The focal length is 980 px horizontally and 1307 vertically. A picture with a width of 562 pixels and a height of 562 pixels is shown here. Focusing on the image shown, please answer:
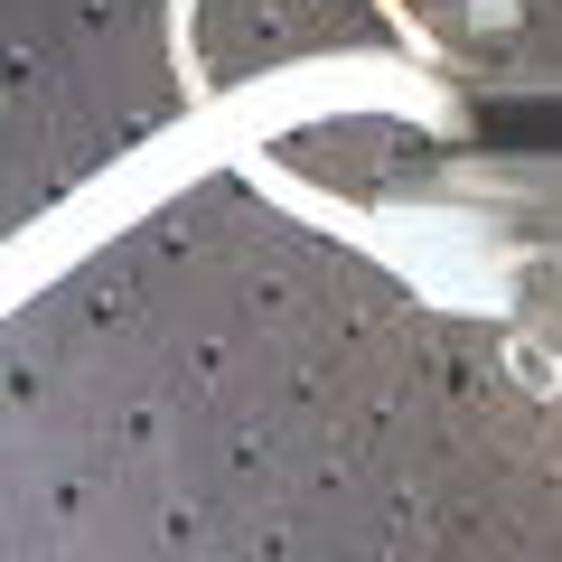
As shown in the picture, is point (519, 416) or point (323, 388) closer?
point (323, 388)

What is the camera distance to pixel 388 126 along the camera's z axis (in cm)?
30.1

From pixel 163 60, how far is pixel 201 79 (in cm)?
1.5

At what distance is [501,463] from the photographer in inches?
13.67

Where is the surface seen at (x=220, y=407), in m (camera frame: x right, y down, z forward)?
(-0.016, 0.025, 0.259)

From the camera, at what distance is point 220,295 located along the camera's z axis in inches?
10.17

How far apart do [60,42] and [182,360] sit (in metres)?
0.069

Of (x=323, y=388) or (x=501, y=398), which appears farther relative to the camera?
(x=501, y=398)

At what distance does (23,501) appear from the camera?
222 mm

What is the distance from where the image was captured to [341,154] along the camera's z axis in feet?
0.943

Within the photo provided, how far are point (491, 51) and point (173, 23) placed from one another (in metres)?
0.143

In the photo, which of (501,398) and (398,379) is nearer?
(398,379)

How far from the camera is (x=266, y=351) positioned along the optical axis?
0.884 ft

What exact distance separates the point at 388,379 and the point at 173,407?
0.264ft

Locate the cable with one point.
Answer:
[79, 220]

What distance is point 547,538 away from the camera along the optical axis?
0.366 m

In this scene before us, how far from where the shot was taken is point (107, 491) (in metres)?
0.237

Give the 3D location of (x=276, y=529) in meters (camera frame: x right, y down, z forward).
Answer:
(-0.001, 0.052, 0.274)
